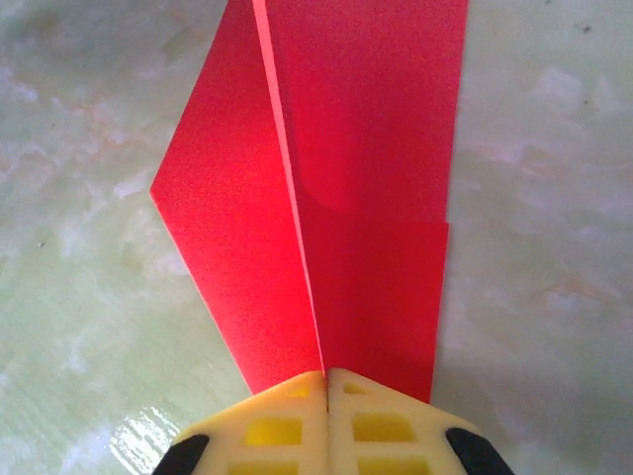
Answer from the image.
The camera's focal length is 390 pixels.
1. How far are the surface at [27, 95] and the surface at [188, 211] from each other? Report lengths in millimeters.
about 111 millimeters
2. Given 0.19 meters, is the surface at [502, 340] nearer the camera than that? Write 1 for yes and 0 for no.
1
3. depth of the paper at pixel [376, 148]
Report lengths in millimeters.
about 120 millimeters
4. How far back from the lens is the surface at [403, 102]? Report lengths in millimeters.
about 123 millimeters
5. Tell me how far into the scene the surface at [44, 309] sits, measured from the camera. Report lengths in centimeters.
about 12.9 centimeters
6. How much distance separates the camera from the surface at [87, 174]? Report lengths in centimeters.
about 14.6 centimeters
